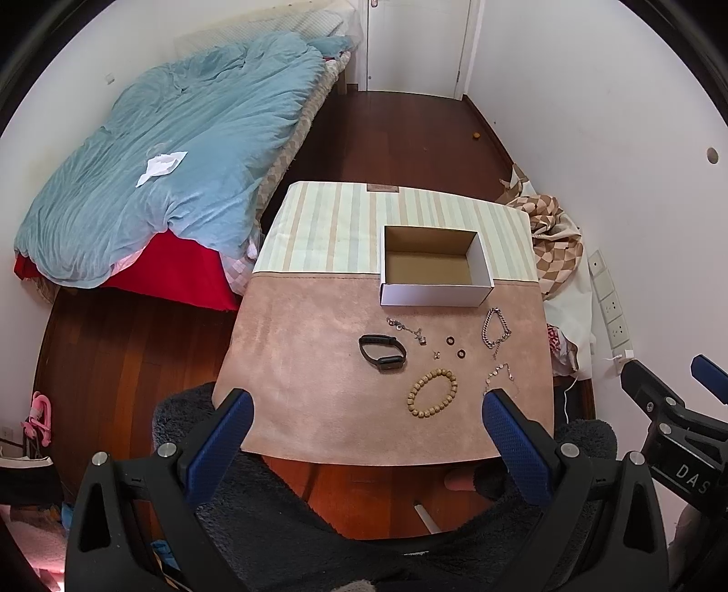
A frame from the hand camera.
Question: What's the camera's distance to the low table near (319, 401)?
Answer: roughly 15.7 inches

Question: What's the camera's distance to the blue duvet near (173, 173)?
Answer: roughly 16.4 inches

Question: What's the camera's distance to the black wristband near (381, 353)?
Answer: roughly 17.1 inches

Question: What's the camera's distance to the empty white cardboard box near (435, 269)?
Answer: roughly 19.9 inches

